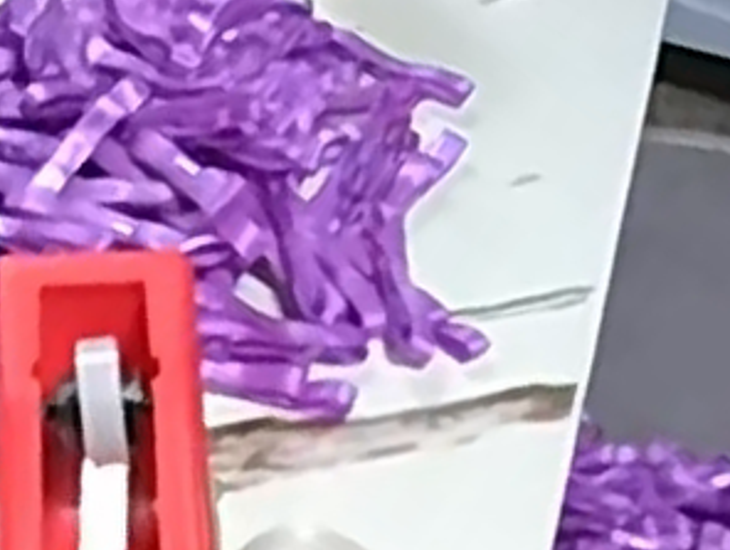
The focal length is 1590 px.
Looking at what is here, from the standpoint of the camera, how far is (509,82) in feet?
2.167

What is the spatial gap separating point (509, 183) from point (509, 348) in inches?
3.55

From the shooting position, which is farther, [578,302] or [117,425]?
[578,302]

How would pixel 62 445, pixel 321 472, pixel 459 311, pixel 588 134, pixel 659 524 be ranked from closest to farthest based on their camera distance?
pixel 62 445 → pixel 321 472 → pixel 459 311 → pixel 588 134 → pixel 659 524

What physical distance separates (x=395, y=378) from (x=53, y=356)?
13.7 centimetres

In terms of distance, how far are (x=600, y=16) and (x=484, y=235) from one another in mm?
164

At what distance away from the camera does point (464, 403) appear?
52.6cm

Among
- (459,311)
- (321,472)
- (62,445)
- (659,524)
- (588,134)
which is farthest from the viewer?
(659,524)

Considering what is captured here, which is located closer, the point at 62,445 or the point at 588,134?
the point at 62,445

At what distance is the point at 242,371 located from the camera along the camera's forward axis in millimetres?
513

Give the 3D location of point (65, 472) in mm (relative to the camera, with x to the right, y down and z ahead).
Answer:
(-77, 51, 408)

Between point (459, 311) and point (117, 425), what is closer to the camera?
point (117, 425)

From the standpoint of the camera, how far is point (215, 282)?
1.736ft

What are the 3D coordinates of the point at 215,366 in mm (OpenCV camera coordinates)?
(-48, 29, 510)

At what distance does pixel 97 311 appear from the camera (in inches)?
17.56

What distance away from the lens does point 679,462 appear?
97.1cm

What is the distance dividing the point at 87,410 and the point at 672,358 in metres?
1.025

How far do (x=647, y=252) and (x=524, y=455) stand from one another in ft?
3.074

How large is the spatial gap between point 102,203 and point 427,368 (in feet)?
0.402

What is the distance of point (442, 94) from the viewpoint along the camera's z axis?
643 millimetres

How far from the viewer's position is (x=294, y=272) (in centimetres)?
53.4

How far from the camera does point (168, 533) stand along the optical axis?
40.8 centimetres

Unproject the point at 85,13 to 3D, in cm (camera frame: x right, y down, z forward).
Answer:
(-10.9, -10.2, 61.1)
